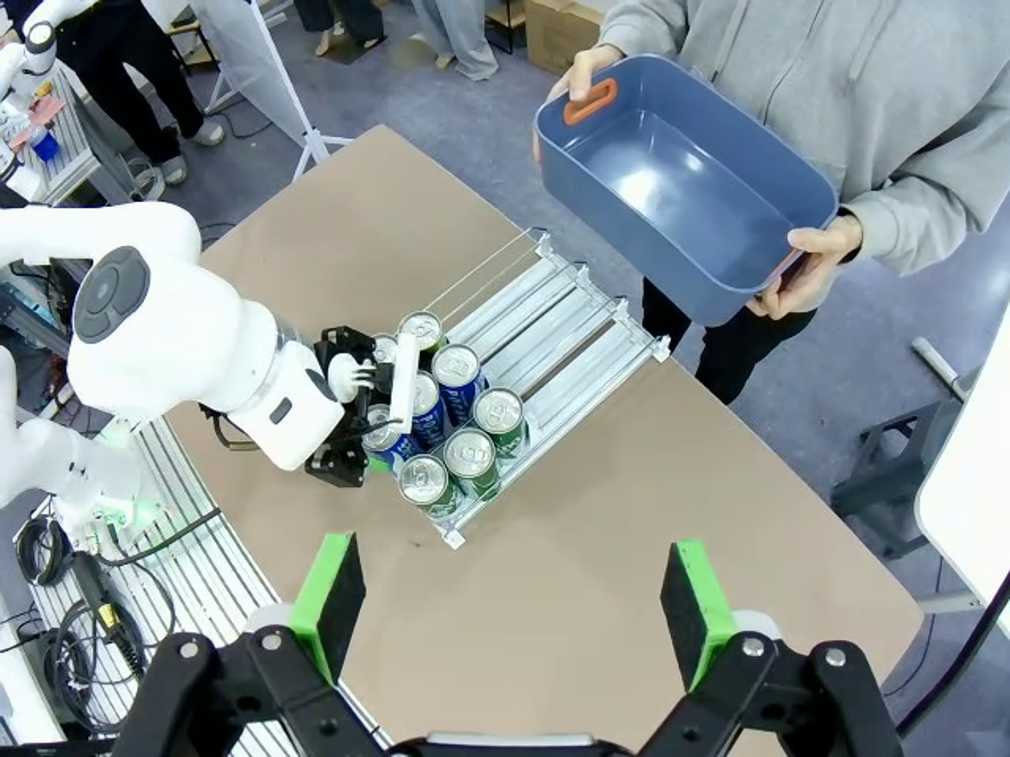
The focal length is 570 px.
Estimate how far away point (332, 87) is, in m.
2.26
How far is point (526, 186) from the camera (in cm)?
195.2
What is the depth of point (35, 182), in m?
1.22
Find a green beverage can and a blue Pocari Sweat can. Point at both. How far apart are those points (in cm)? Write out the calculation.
Green beverage can: at (430, 488), depth ~ 55.5 cm
Blue Pocari Sweat can: at (461, 379), depth ~ 59.3 cm
Offset in the image plane ~ 11.2 cm
Depth offset = 59.3 - 55.5 = 3.8 cm
Total distance = sqrt(offset in the image plane**2 + depth offset**2) = sqrt(11.2**2 + 3.8**2) = 11.8 cm
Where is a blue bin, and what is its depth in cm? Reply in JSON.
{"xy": [696, 193], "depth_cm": 58.6}
